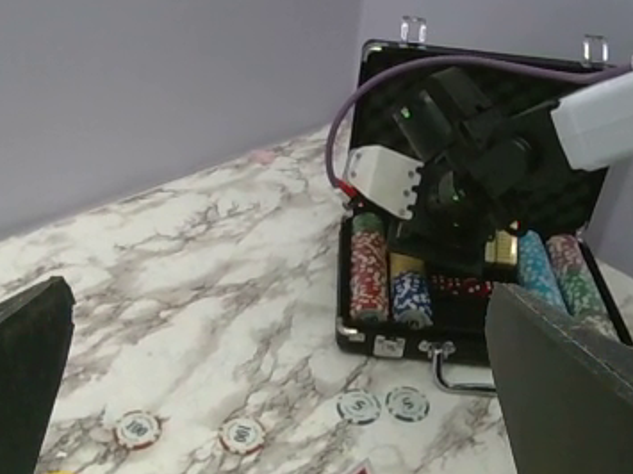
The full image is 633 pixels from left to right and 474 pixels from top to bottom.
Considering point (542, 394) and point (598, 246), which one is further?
point (598, 246)

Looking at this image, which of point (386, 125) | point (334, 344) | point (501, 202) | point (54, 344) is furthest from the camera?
point (386, 125)

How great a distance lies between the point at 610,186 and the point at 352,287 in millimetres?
373

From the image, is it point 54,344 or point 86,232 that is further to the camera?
point 86,232

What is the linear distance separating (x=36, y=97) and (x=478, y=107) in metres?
0.470

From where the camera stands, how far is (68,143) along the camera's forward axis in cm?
80.3

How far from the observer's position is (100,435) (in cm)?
59.5

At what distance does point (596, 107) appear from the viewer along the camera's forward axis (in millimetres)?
487

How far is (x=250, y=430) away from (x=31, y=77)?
17.09 inches

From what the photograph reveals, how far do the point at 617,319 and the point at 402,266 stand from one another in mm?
229

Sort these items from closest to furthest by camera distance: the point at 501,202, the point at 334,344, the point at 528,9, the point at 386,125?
the point at 501,202 < the point at 334,344 < the point at 386,125 < the point at 528,9

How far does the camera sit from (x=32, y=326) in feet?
0.430

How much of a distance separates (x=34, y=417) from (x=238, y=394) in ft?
1.728

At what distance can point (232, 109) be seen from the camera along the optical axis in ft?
3.151

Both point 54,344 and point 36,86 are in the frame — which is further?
point 36,86

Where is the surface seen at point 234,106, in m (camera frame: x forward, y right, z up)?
(0.959, -0.113, 0.181)

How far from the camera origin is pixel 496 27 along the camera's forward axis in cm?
89.9

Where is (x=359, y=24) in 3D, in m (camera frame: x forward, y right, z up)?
(1.058, 0.065, 0.326)

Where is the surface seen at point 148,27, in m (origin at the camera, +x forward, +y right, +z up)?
(0.802, -0.195, 0.244)

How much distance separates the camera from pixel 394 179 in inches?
25.48

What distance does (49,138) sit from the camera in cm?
78.0

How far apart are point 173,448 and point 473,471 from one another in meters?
0.256

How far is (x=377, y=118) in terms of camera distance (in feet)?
2.584
